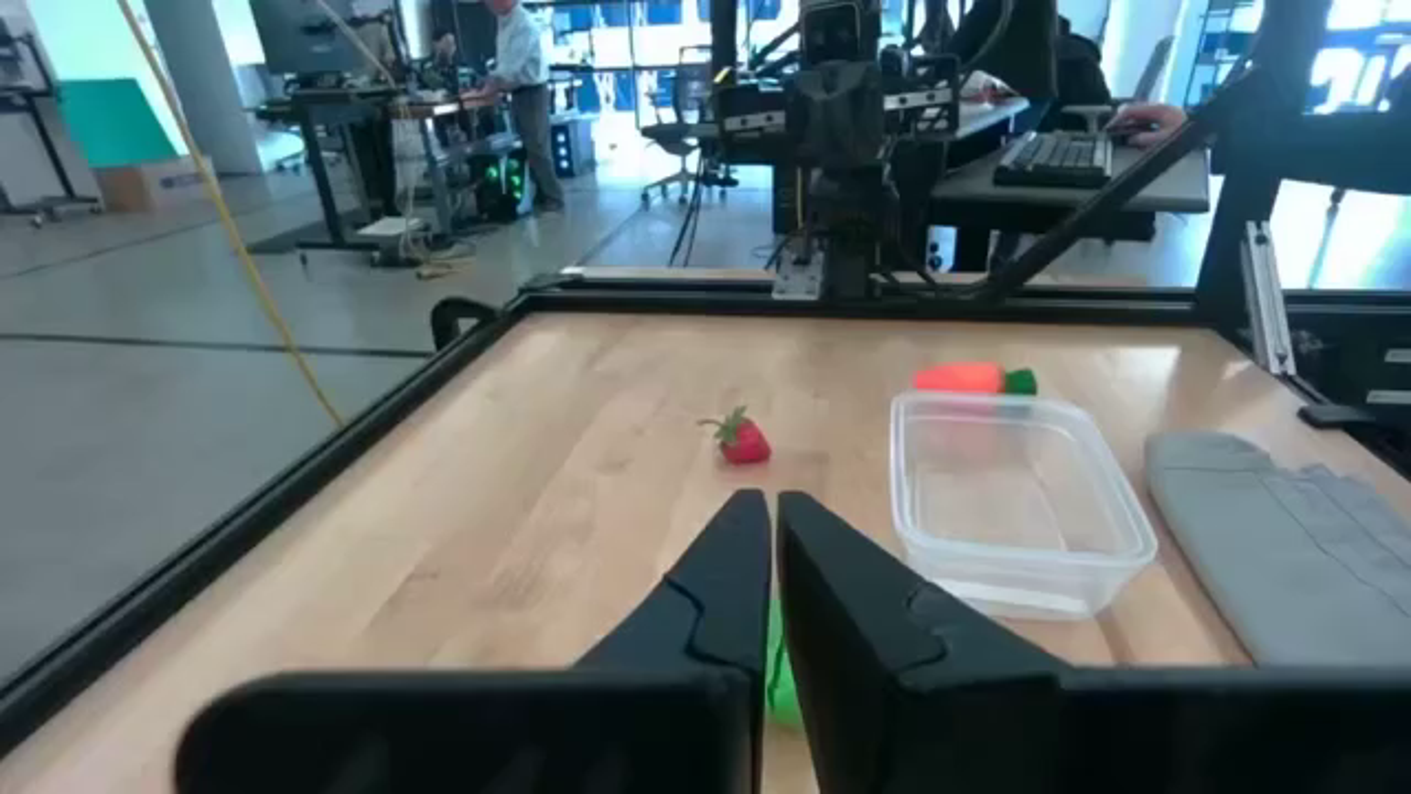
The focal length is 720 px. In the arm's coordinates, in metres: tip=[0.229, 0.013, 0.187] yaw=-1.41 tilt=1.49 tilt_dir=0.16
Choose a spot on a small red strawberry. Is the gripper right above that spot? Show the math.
Small red strawberry: at (737, 431)
Where the gripper would land: below the image
Offset right in the image: about 0.004 m
Offset up in the image: about 0.362 m
Image right, in the arm's axes = (cos(yaw), sin(yaw)) = (cos(-1.41), sin(-1.41)) = (0.160, -0.987)
Image up, in the arm's axes = (-sin(yaw), cos(yaw)) = (0.987, 0.160)
Move = offset right * image right + offset up * image up = 0.004 * (0.160, -0.987) + 0.362 * (0.987, 0.160) = (0.358, 0.054) m
New position = tip + move = (0.229, 0.013) + (0.358, 0.054) = (0.587, 0.067) m
Distance to move = sqrt(0.358^2 + 0.054^2) = 0.362 m
Lined up (within 0.02 m)? 0.362 >= 0.02, so no
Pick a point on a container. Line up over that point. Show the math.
Container: at (1026, 532)
Where the gripper would land: below the image
Offset right in the image: about 0.172 m
Offset up in the image: about 0.263 m
Image right, in the arm's axes = (cos(yaw), sin(yaw)) = (cos(-1.41), sin(-1.41)) = (0.160, -0.987)
Image up, in the arm's axes = (-sin(yaw), cos(yaw)) = (0.987, 0.160)
Move = offset right * image right + offset up * image up = 0.172 * (0.160, -0.987) + 0.263 * (0.987, 0.160) = (0.287, -0.128) m
New position = tip + move = (0.229, 0.013) + (0.287, -0.128) = (0.516, -0.115) m
Distance to move = sqrt(0.287^2 + (-0.128)^2) = 0.314 m
Lined up already (within 0.02 m)? 0.314 >= 0.02, so no
